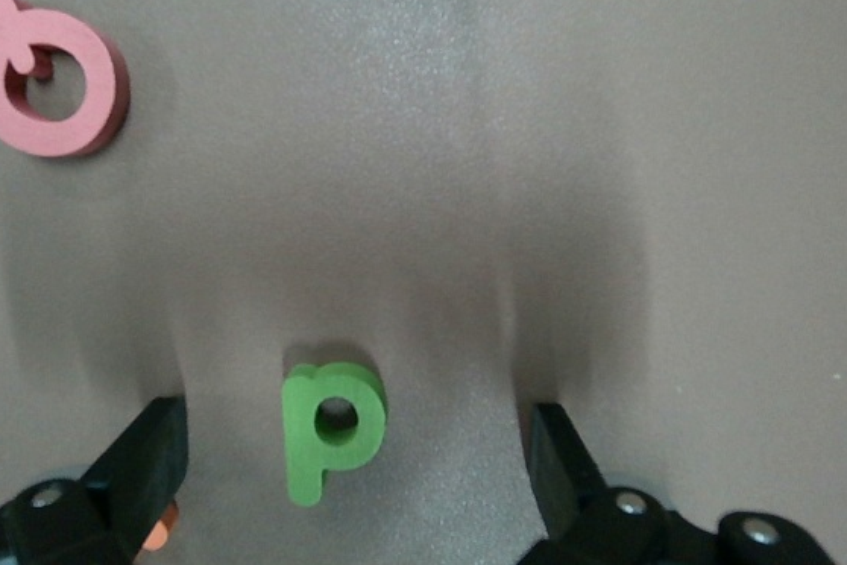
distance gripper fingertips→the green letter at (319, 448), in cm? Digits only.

2.7

